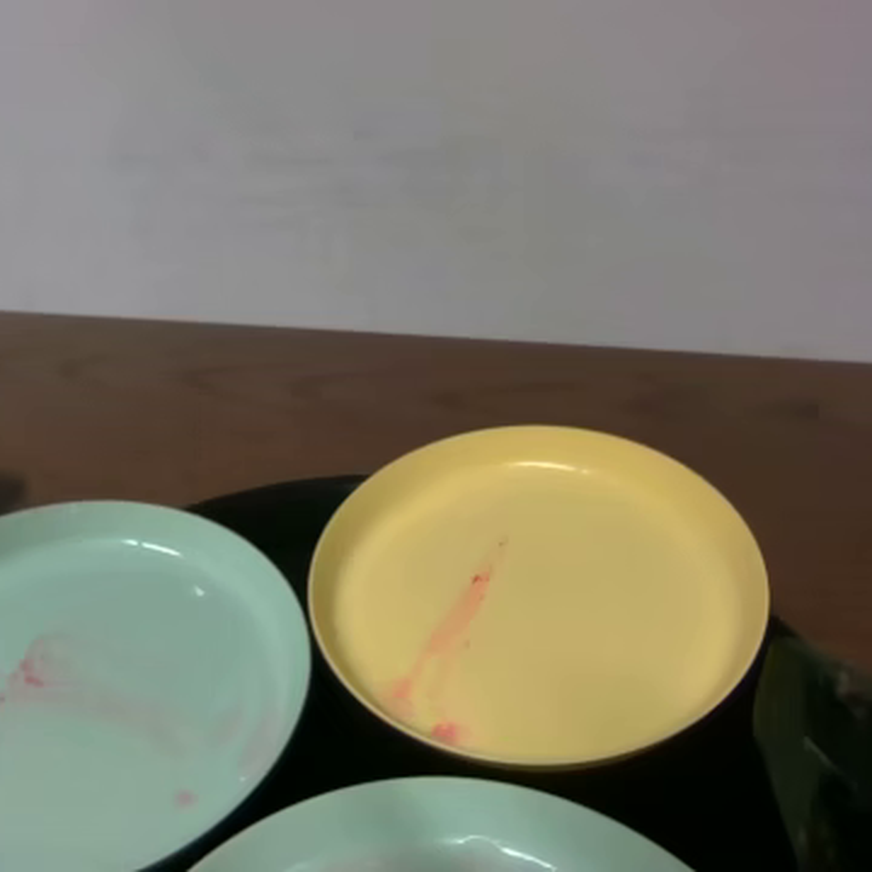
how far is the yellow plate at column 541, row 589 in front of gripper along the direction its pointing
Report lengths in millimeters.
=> That'd be 206 mm.
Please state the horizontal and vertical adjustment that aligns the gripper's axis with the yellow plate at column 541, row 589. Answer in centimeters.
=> In the tool frame, pointing the fingers straight at the yellow plate at column 541, row 589 calls for a shift of 8.2 cm to the right and 12.9 cm down.
